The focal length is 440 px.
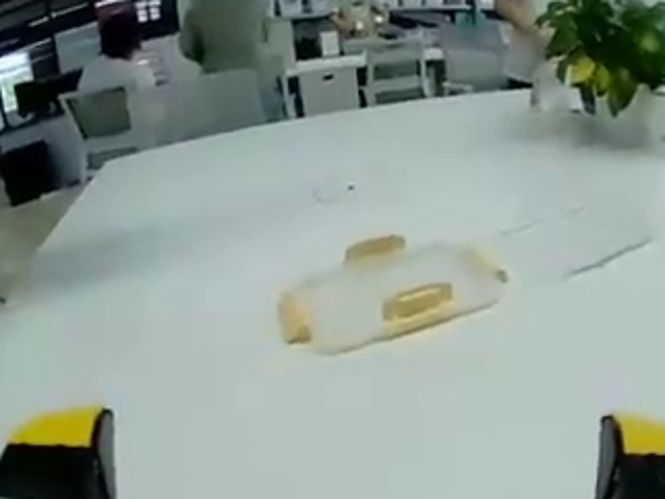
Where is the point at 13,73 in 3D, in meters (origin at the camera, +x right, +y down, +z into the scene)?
(-4.110, -2.102, 4.112)

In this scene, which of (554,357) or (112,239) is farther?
(112,239)

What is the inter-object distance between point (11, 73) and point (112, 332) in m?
5.821

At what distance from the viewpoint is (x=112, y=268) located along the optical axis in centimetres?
50.6

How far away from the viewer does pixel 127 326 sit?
0.393 meters

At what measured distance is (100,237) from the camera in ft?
1.974

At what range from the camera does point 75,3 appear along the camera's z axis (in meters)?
4.276

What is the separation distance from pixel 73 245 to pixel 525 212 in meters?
0.642

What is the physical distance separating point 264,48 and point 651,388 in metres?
2.704

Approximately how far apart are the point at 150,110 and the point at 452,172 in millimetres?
1099

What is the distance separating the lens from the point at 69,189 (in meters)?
4.011

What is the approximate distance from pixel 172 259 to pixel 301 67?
2.993 metres

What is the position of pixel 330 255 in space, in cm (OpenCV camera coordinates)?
(-0.2, 0.7, 47.3)

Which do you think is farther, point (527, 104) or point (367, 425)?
point (527, 104)

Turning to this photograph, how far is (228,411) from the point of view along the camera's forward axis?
0.291 m

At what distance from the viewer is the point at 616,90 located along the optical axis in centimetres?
62.6

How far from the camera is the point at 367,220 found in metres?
0.535

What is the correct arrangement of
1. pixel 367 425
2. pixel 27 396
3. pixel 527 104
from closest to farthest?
pixel 367 425 < pixel 27 396 < pixel 527 104

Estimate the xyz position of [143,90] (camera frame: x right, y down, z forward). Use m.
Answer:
(-0.637, -0.517, 1.292)

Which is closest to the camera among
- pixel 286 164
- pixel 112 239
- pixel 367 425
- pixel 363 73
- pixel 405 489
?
pixel 405 489

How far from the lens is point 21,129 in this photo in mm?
3685

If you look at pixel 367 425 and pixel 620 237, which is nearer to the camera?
pixel 367 425

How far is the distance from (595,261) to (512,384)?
0.194 meters
